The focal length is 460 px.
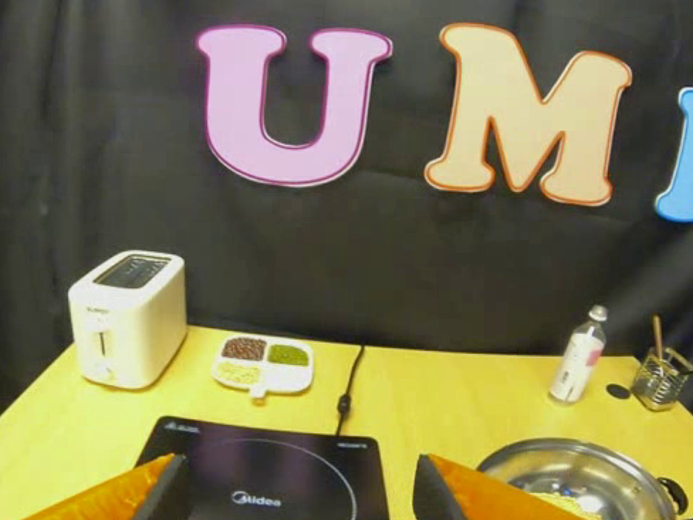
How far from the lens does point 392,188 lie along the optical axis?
771mm

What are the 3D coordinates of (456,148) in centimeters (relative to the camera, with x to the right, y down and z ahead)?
(18.9, -21.4, 73.6)

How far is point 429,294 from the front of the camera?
0.832 meters

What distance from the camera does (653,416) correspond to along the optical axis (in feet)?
2.196

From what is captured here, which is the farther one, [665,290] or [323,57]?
[665,290]

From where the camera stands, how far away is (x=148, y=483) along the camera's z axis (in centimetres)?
11.9

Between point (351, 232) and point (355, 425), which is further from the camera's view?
point (351, 232)

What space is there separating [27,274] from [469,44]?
991mm

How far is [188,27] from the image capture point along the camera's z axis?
69.2 centimetres

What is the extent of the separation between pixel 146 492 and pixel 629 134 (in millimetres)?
923

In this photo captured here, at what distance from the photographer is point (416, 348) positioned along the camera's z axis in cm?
87.0

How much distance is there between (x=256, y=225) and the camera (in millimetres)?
803

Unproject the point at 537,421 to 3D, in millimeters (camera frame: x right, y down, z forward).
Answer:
(317, 295, 654)

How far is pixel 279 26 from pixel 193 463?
2.493ft

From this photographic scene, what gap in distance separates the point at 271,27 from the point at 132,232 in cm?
51.0

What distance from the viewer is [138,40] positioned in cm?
69.7

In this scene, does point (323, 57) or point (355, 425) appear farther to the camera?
point (323, 57)

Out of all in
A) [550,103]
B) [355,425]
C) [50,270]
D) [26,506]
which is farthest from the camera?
[50,270]

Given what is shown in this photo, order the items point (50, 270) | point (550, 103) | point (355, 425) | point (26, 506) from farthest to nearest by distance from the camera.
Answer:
point (50, 270) > point (550, 103) > point (355, 425) > point (26, 506)

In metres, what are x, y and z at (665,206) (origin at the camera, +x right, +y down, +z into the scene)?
(0.648, -0.121, 0.748)

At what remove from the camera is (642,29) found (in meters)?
0.632

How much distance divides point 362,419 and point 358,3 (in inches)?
29.99

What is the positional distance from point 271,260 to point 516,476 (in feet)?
1.896
